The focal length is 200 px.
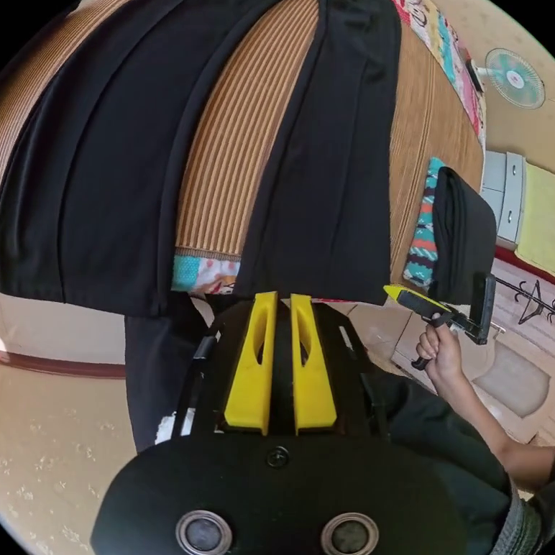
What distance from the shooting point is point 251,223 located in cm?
26.4

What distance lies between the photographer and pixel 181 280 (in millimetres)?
266

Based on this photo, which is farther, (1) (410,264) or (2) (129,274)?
(1) (410,264)

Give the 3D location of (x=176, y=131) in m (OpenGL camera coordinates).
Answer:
(-0.123, 0.181, -0.196)

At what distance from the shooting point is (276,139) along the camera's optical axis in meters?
0.245

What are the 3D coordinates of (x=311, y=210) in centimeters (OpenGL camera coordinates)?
(5.0, 10.1, -29.3)

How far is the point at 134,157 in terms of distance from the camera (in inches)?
7.37

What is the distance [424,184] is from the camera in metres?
0.428

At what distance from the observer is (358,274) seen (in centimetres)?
35.4

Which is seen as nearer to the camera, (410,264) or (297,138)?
(297,138)

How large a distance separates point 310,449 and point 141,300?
0.283 m

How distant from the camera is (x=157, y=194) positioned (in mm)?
212

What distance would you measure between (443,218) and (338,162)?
317mm

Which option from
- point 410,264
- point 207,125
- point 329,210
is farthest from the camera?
point 410,264

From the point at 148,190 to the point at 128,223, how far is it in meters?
0.047

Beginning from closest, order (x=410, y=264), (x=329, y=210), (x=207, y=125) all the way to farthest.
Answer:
(x=207, y=125) → (x=329, y=210) → (x=410, y=264)

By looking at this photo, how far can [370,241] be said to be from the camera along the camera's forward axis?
0.348m

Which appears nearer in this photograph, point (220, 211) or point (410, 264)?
point (220, 211)

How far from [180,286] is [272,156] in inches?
8.62

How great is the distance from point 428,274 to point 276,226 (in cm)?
41.2

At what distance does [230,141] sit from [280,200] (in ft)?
0.350

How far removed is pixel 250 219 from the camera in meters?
0.263

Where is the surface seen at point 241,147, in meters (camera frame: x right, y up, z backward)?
(-0.048, 0.175, -0.240)
